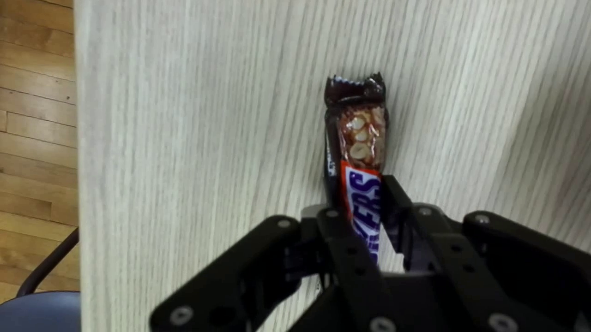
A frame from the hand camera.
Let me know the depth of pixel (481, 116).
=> 7.1 inches.
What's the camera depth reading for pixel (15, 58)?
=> 30.9 inches.
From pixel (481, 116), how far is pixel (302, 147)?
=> 3.8 inches.
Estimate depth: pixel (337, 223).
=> 4.8 inches.
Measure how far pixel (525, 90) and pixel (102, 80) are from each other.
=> 8.7 inches.
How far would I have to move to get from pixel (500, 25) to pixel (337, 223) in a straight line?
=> 5.3 inches.
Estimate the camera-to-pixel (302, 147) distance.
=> 7.3 inches.
